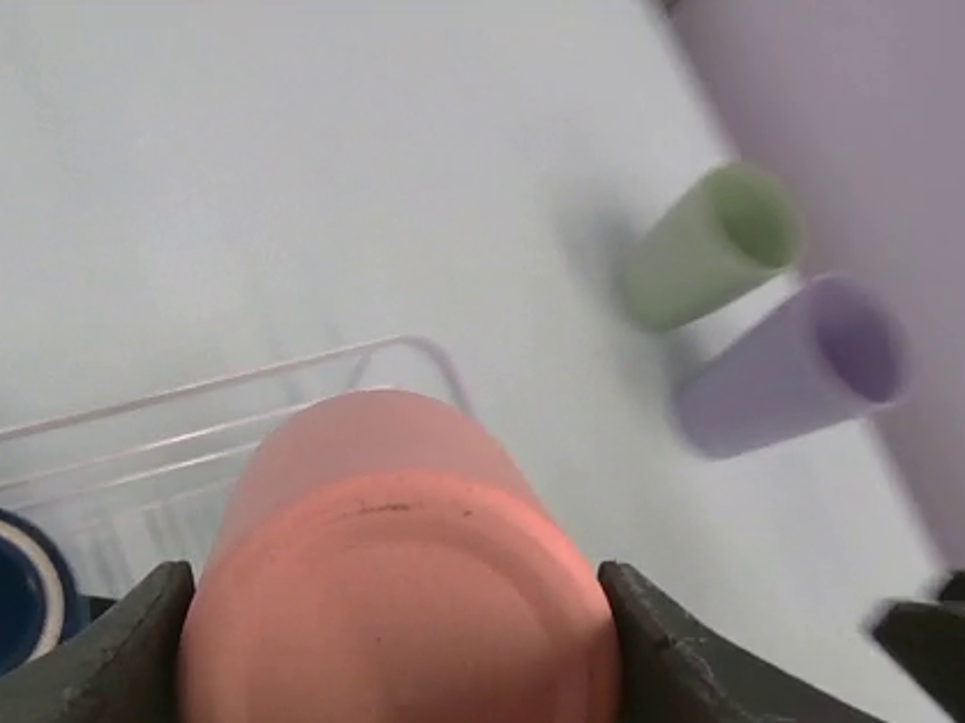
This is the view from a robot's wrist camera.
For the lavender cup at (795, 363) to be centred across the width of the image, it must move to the left.
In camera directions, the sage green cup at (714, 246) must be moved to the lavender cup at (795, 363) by 3.7 cm to the right, 7.3 cm down and 2.6 cm back.
